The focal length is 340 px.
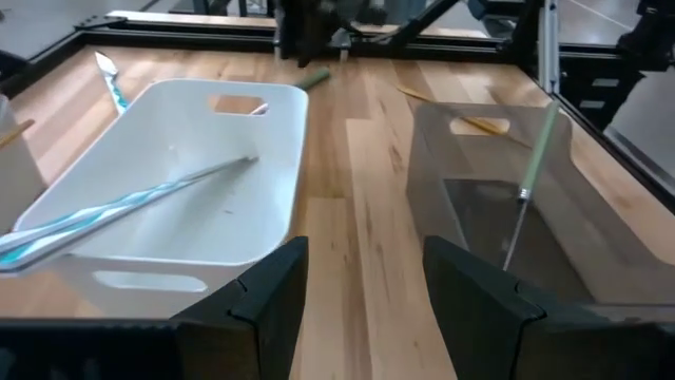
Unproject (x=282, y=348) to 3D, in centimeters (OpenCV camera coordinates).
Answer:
(-1.3, 3.4, 7.4)

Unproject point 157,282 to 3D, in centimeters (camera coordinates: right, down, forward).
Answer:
(-9.9, 4.8, 18.5)

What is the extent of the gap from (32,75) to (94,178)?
0.36 metres

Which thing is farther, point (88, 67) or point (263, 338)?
point (88, 67)

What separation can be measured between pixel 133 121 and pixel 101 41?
1.349 feet

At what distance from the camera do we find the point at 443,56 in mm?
593

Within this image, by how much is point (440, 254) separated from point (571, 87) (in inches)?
27.82

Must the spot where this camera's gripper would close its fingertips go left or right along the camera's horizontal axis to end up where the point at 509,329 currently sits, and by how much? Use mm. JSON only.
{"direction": "right", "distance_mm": 22}

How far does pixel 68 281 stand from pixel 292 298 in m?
0.17

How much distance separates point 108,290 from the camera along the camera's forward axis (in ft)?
0.62

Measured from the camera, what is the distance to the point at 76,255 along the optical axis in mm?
164

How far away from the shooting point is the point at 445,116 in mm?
303

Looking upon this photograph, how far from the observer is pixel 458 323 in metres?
0.08

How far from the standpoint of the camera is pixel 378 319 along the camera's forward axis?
235 mm

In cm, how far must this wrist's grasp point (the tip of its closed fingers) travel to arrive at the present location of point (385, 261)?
16.8

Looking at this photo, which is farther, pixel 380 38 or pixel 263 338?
pixel 380 38

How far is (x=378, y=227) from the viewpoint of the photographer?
298 millimetres

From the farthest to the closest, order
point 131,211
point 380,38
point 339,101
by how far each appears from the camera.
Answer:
point 380,38, point 339,101, point 131,211

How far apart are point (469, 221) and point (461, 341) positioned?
0.804 feet

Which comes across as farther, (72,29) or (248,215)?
(72,29)

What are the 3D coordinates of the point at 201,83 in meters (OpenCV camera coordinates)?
(-0.125, -0.099, 0.309)

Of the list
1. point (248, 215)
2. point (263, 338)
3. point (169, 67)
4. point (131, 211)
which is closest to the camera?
point (263, 338)

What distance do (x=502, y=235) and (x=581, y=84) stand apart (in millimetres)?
508

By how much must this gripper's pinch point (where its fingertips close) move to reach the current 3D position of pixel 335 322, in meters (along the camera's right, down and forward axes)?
(-0.013, 0.068, 0.122)

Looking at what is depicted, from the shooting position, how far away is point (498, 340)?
0.218 ft

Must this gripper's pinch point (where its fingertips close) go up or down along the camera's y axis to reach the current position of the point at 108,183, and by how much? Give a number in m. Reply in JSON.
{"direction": "up", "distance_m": 0.026}

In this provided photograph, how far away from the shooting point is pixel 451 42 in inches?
24.31
